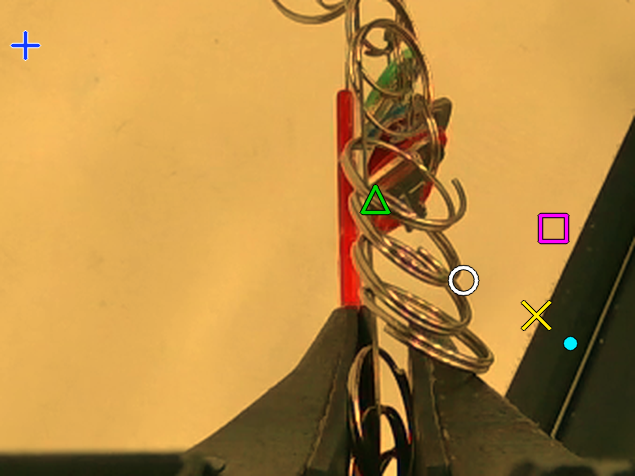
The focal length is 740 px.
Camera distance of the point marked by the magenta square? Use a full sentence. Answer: From the viewpoint of this photo, the point marked by the magenta square is 44.0 cm away.
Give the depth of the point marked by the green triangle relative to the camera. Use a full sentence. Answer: In this image, the depth of the point marked by the green triangle is roughly 13.2 cm.
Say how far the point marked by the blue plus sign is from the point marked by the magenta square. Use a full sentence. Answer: Taking depth into account, the point marked by the blue plus sign and the point marked by the magenta square are 33.6 cm apart.
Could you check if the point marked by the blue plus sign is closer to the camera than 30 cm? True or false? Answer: False
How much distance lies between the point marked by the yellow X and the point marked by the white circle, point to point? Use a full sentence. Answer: The estimated distance from the point marked by the white circle to the point marked by the yellow X is 4.7 cm.
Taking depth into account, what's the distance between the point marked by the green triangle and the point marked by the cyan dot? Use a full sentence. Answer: Going straight from the point marked by the green triangle to the point marked by the cyan dot covers 31.6 cm.
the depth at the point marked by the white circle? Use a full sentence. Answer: Looking through the camera, the point marked by the white circle is about 41.9 cm away.
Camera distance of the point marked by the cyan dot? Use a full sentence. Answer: The point marked by the cyan dot appears at a camera distance of 41.0 cm.
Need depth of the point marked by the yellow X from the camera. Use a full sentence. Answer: In camera coordinates, the point marked by the yellow X has a depth of 41.5 cm.
